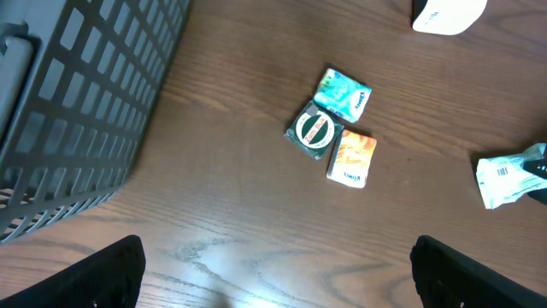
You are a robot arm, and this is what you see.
Verify: TCP axis passes within 4 cm of the green packet at (314, 131). True or false?
False.

Is the green packet at (314, 131) still farther away than 20 cm along the line the tool tip is pointing? True or false?
True.

